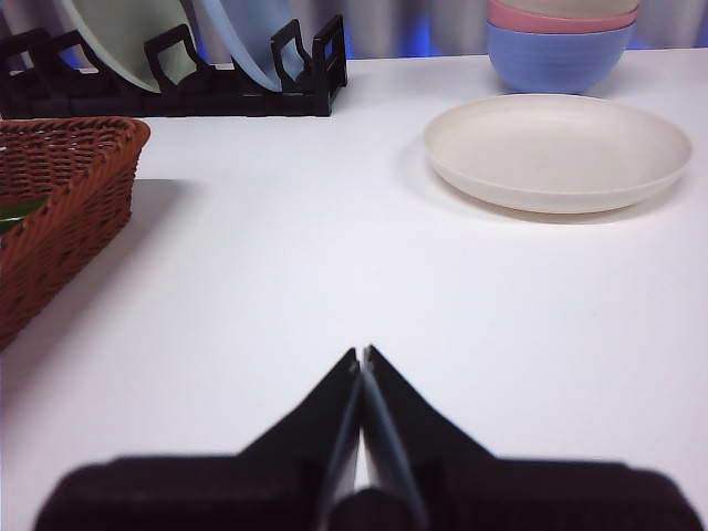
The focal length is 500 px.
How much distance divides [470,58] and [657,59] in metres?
0.238

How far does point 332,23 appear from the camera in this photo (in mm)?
563

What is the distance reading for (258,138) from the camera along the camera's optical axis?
513 millimetres

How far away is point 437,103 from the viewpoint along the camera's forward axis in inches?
22.14

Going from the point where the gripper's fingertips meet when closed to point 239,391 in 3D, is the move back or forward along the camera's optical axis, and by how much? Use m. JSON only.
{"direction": "forward", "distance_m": 0.124}

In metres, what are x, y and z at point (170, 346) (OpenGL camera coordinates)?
(-0.106, -0.046, -0.276)

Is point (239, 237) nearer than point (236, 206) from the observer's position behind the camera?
Yes

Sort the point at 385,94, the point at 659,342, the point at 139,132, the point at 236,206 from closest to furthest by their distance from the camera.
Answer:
the point at 659,342, the point at 139,132, the point at 236,206, the point at 385,94

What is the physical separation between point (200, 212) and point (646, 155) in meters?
0.355

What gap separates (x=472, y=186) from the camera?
0.355 metres

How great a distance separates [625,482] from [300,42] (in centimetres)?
63.0

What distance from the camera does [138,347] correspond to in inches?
10.88

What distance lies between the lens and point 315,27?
725mm

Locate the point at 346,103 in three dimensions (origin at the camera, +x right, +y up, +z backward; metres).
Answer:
(-0.019, 0.188, -0.583)

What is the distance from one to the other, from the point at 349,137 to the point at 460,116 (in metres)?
0.112

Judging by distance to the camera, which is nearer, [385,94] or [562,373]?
[562,373]

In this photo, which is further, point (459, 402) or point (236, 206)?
point (236, 206)

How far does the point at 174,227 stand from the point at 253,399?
189 mm

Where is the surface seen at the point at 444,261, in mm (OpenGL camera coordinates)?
(53, 2, -323)

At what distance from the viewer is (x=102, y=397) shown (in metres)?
0.249

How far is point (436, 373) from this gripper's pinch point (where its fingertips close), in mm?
133

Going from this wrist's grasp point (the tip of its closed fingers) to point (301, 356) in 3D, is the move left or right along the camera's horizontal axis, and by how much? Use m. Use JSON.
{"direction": "left", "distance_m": 0.033}

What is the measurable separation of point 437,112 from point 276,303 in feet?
1.089

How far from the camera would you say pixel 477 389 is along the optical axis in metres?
0.238

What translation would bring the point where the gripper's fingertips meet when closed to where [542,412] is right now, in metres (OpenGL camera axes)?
(0.080, -0.037, -0.103)

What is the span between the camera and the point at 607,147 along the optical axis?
42.5cm

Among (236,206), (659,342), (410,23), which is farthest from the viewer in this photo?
(410,23)
